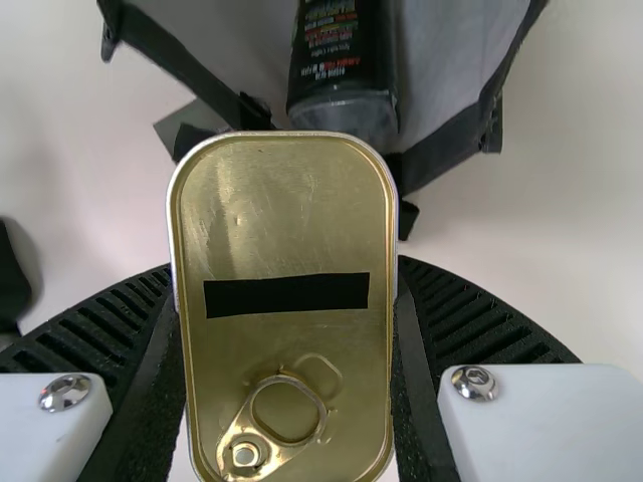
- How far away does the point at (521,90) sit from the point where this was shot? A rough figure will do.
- ~29 centimeters
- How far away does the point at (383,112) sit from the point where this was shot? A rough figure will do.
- ~23 centimeters
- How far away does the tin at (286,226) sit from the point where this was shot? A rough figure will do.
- ~10 centimeters
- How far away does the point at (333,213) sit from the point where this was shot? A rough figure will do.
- ~10 centimeters
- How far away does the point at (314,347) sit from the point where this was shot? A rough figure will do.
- ~10 centimeters
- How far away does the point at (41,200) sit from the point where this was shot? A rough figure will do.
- ~30 centimeters
